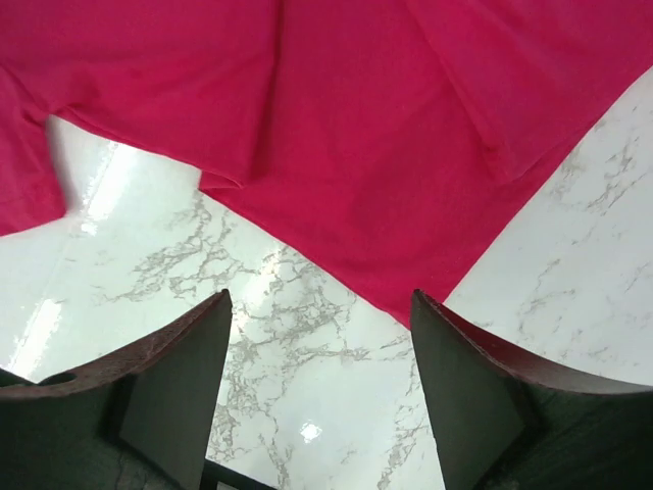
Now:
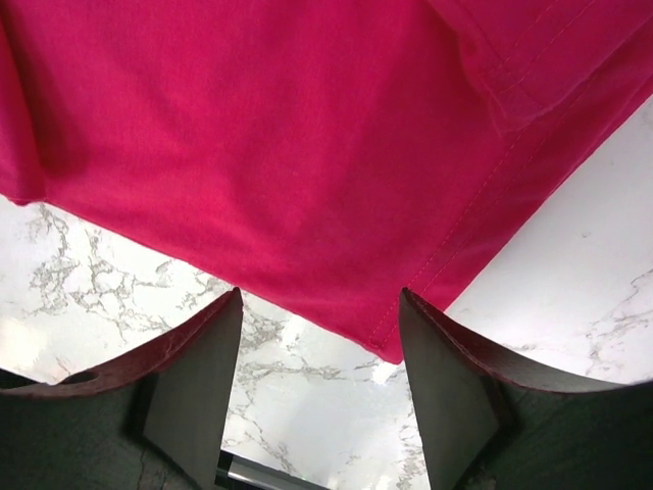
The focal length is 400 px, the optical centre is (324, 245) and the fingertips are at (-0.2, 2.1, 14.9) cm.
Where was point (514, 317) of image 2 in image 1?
[481, 300]
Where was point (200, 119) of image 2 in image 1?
[351, 160]
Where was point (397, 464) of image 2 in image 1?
[385, 456]
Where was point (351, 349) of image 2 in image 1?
[384, 329]
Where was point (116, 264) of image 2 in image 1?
[232, 253]
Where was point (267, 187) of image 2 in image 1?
[373, 204]
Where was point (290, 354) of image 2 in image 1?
[337, 337]
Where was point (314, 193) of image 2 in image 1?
[397, 211]
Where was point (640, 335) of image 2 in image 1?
[542, 313]
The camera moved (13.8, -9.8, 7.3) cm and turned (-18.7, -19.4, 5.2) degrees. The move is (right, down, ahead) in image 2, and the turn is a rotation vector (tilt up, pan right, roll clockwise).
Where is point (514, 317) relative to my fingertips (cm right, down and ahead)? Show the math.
Same point in image 1: (481, 300)
Lens distortion: small
With the camera's turn undone = (481, 300) rotated by (18.7, 19.4, -5.2) degrees = (674, 139)
Shift in y = 139 - 317 = -178 px
Pixels from centre = 139 - 245 = -106 px
Depth = (focal length · move down - pixels from centre · move ahead) / shift = (400 · (-9.8) - (-106) · 7.3) / (-178) = (-3920 - (-773.8)) / (-178) = -3146.2 / (-178) = 17.7 cm
Right of the camera = (x - centre x) · depth / focal length = (514 - 324) · 17.7 / 400 = 8.4 cm
Down from the camera = (y - centre y) · depth / focal length = (317 - 245) · 17.7 / 400 = 3.2 cm
From the fingertips = (right, down, depth) - fingertips = (8.4, 3.2, 17.7) - (-0.2, 2.1, 14.9) = (8.6, 1.1, 2.8) cm
Between the fingers? no
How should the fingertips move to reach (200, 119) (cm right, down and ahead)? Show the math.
Same point in image 1: (351, 160)
Lens distortion: small
With the camera's turn undone = (351, 160) rotated by (18.7, 19.4, -5.2) degrees = (495, -19)
Shift in x = 495 - 200 = 295 px
Pixels from centre = 495 - 324 = 171 px
Depth = (focal length · move right - pixels from centre · move ahead) / shift = (400 · 13.8 - 171 · 7.3) / 295 = (5520 - 1248.3) / 295 = 4271.7 / 295 = 14.5 cm
Right of the camera = (x - centre x) · depth / focal length = (200 - 324) · 14.5 / 400 = -4.5 cm
Down from the camera = (y - centre y) · depth / focal length = (119 - 245) · 14.5 / 400 = -4.6 cm
From the fingertips = (right, down, depth) - fingertips = (-4.5, -4.6, 14.5) - (-0.2, 2.1, 14.9) = (-4.3, -6.7, -0.4) cm
Between the fingers? no
